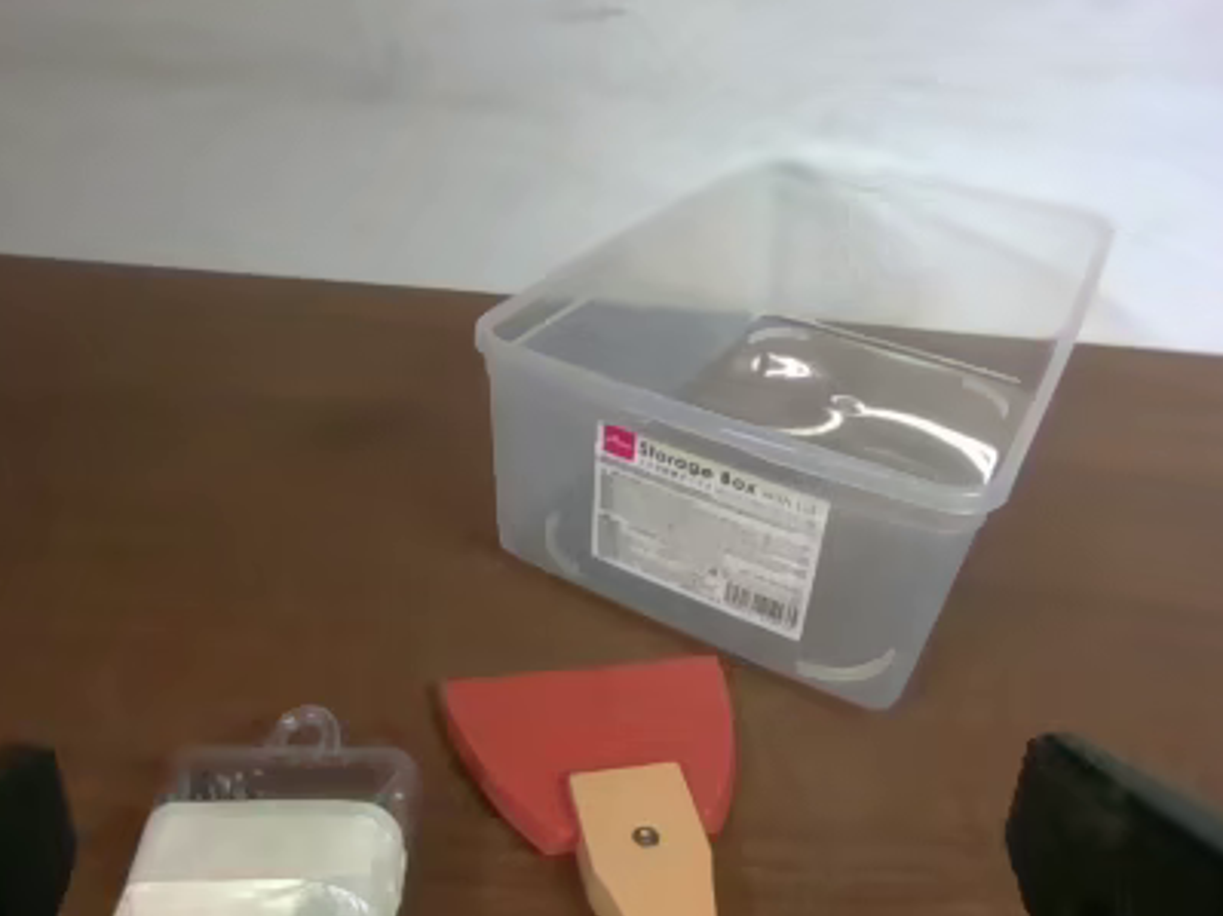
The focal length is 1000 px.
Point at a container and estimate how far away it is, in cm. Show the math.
Location: (262, 886)
Opposite edges: (139, 848), (406, 848)
Span in the image = 406 - 139 = 267 px
Actual span ≈ 6.6 cm
Depth = focal length · actual span / span in the image = 1000 · 6.6 / 267 = 24.7 cm
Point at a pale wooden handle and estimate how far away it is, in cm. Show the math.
Location: (645, 840)
Opposite edges: (587, 890), (708, 873)
Span in the image = √((708 - 587)² + (890 - 873)²) = 122 px
Actual span ≈ 3.3 cm
Depth = focal length · actual span / span in the image = 1000 · 3.3 / 122 = 27.0 cm
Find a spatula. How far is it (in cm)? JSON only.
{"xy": [596, 745], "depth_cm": 30.9}
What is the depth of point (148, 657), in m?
0.349
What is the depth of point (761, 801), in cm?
31.0
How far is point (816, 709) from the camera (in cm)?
34.4
